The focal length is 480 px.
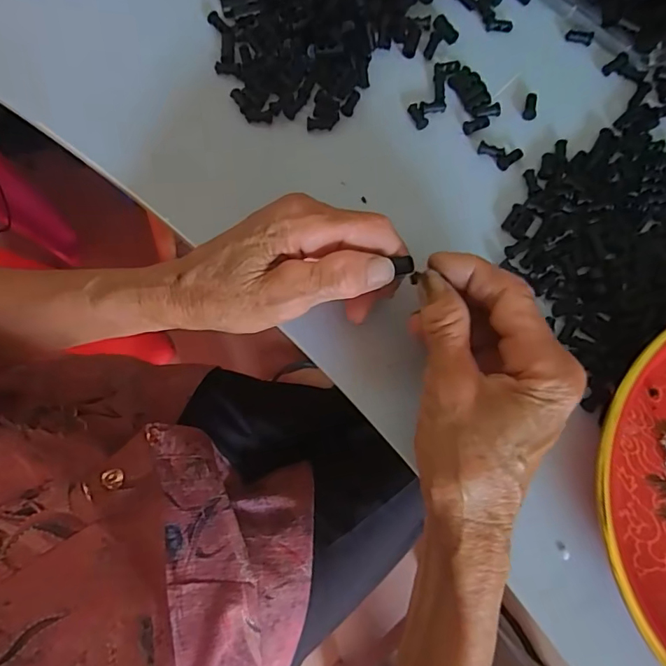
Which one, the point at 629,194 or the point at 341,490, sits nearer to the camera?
the point at 629,194

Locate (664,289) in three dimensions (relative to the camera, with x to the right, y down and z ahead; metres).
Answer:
(0.188, -0.025, 0.274)

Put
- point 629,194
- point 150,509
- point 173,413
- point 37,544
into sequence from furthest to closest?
point 173,413 → point 150,509 → point 629,194 → point 37,544

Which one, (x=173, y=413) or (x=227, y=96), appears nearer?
(x=227, y=96)

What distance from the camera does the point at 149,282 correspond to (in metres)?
0.246

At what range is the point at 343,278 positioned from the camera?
0.223 m

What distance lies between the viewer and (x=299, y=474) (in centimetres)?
43.1

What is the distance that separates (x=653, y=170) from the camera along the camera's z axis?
0.963ft

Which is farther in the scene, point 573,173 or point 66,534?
point 573,173

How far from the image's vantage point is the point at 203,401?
42.9 cm

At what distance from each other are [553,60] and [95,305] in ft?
1.054

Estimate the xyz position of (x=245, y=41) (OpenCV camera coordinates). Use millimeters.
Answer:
(-57, -191, 316)

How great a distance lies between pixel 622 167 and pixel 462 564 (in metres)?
0.251

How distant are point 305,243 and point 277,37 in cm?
17.0

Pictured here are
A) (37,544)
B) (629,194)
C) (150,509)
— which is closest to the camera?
(37,544)

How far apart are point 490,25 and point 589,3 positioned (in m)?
0.062

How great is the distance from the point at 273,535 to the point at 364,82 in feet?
1.132

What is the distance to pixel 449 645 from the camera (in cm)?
19.6

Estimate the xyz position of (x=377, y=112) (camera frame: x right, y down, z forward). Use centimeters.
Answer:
(2.8, -14.0, 30.7)

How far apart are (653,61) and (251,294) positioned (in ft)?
0.973

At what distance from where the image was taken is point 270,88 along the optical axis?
11.99 inches

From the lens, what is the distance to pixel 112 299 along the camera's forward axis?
252 mm

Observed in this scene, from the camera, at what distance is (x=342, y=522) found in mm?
406
